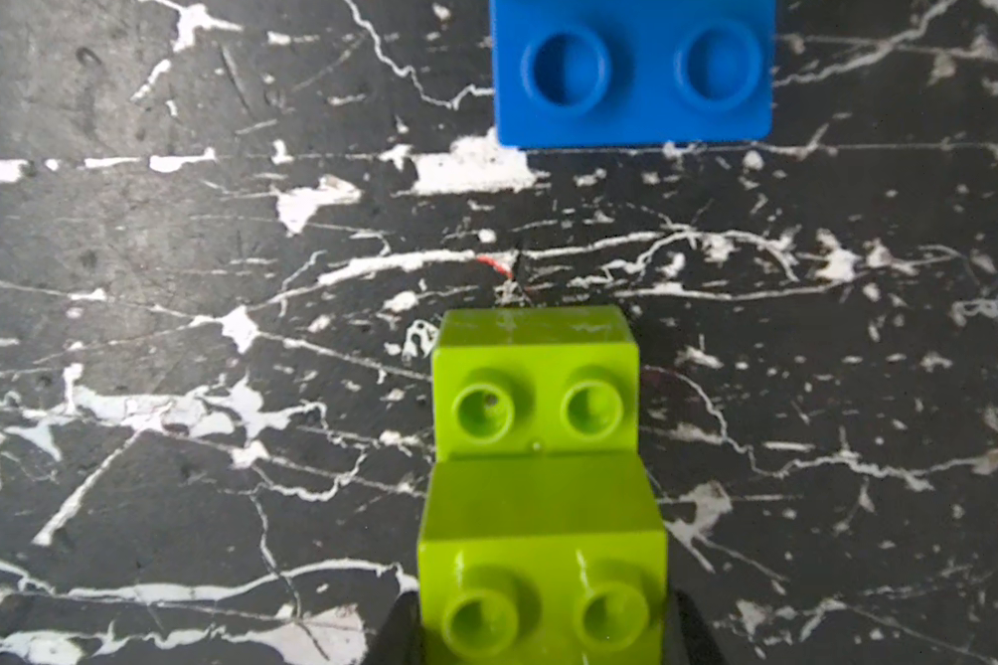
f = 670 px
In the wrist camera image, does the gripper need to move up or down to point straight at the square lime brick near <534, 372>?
Up
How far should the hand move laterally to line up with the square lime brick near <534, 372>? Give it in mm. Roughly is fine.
Left: 3 mm
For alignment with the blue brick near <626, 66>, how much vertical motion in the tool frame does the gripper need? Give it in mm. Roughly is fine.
Up: 71 mm
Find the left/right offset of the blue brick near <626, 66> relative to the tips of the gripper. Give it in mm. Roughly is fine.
Right: 8 mm
